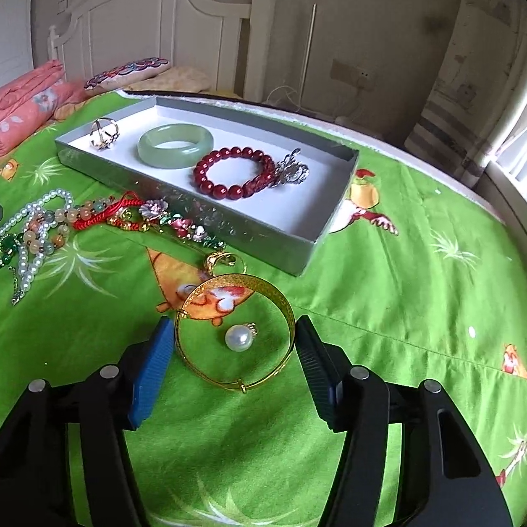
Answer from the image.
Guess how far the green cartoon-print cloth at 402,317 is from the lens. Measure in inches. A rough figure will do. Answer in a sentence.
The distance from the camera to the green cartoon-print cloth at 402,317 is 6 in.
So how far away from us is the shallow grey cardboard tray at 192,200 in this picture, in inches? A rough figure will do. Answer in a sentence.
In this image, the depth of the shallow grey cardboard tray at 192,200 is roughly 6 in.
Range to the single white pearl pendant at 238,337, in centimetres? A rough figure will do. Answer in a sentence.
Relative to the camera, the single white pearl pendant at 238,337 sits at a depth of 12 cm.
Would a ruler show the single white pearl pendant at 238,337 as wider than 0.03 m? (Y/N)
N
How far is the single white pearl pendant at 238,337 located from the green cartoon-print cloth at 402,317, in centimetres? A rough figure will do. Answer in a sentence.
As the crow flies, the single white pearl pendant at 238,337 to the green cartoon-print cloth at 402,317 is 11 cm.
